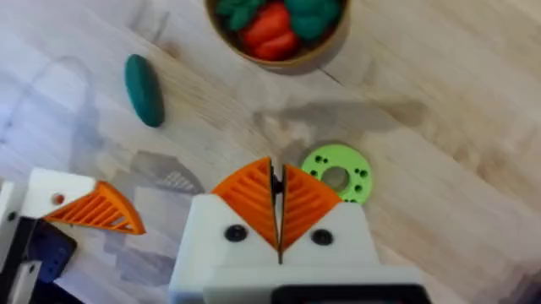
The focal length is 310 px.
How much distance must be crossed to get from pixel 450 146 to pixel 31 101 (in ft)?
1.796

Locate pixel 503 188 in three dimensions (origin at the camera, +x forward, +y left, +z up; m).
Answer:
(0.392, -0.291, -0.052)

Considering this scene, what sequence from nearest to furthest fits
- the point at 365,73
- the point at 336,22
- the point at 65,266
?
the point at 336,22 < the point at 365,73 < the point at 65,266

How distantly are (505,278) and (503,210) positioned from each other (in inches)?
3.61

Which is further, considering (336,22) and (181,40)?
(181,40)

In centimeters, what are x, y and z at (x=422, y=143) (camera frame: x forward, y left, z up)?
(39.1, -18.7, 0.6)

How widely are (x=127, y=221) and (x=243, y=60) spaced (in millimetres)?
231

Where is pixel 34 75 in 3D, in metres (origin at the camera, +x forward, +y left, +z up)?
(0.405, 0.315, 0.095)

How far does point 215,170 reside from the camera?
16.06 inches

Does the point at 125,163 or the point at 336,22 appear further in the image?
the point at 125,163

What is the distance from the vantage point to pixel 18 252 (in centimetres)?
25.5

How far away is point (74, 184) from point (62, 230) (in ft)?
0.772

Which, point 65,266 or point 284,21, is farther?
point 65,266

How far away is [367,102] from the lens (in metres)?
0.389

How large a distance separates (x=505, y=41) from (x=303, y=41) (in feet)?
0.827

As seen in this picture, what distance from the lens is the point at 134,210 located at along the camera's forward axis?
26.5cm

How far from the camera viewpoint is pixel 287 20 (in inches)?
12.52

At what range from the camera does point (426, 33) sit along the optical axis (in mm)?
375

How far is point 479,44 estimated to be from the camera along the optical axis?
373mm

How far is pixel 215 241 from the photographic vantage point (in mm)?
128

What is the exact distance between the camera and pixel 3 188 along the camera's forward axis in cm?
23.2

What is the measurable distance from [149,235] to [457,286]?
1.376 ft

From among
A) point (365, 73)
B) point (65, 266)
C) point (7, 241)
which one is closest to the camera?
point (7, 241)
